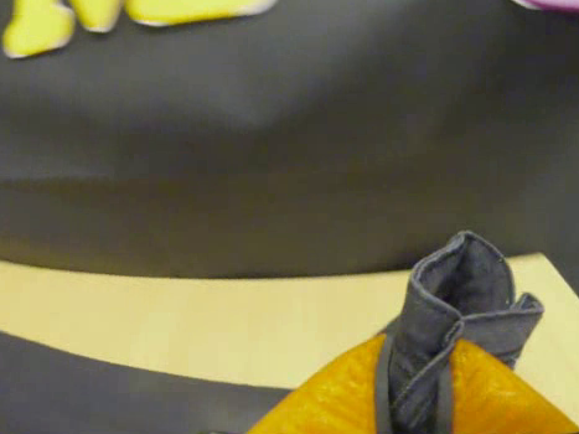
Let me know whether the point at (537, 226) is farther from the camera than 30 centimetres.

yes

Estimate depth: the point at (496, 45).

about 31 centimetres

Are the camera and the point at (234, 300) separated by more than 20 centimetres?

yes

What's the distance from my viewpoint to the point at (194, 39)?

about 37 centimetres

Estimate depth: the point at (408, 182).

about 42 centimetres

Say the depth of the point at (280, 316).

about 45 centimetres

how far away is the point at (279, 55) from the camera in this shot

about 36 centimetres

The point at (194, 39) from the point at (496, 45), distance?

about 31 centimetres

